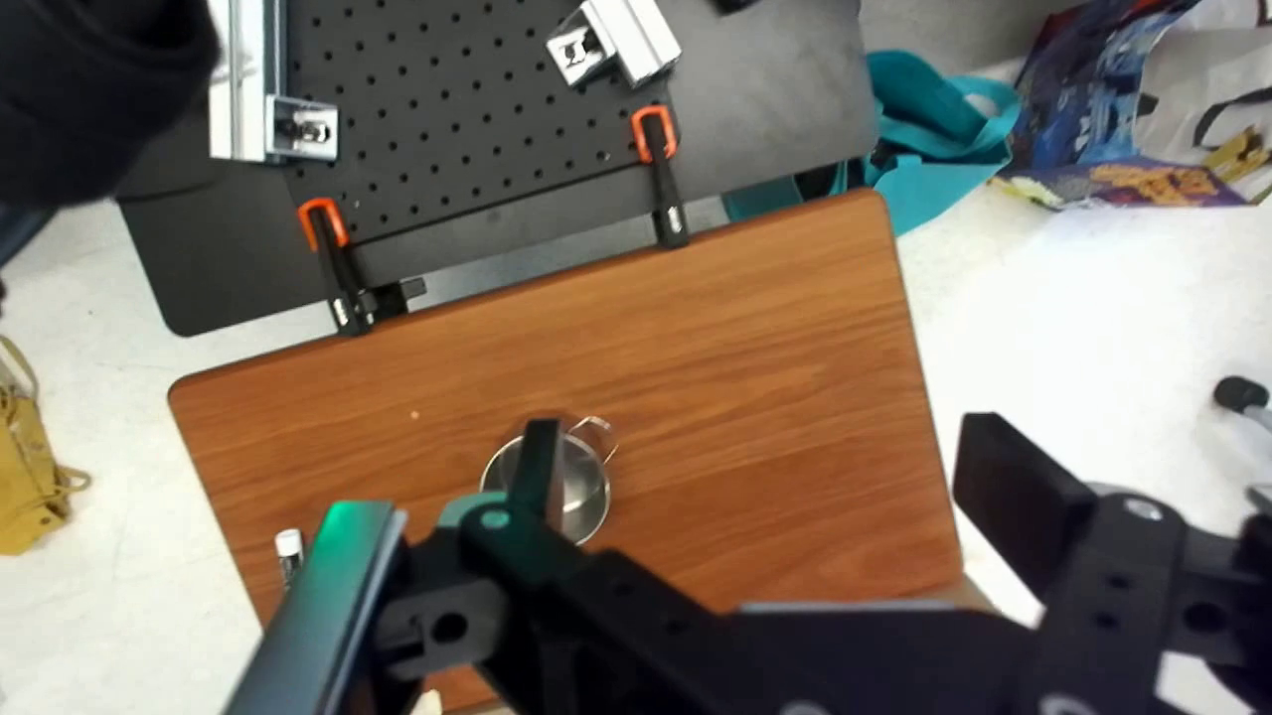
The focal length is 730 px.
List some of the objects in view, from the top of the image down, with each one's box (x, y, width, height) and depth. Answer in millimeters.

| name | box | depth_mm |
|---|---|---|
| black perforated board | [288, 0, 379, 242] | 553 |
| silver metal bracket | [546, 0, 136, 88] | 519 |
| silver metal bracket | [208, 0, 132, 163] | 528 |
| colorful plastic bag | [1000, 0, 272, 210] | 911 |
| teal bag | [722, 51, 299, 184] | 1032 |
| black and orange clamp | [631, 104, 59, 144] | 545 |
| black and orange clamp | [297, 198, 111, 139] | 555 |
| metal cup | [480, 416, 138, 128] | 565 |
| small bottle with white cap | [274, 528, 30, 63] | 589 |

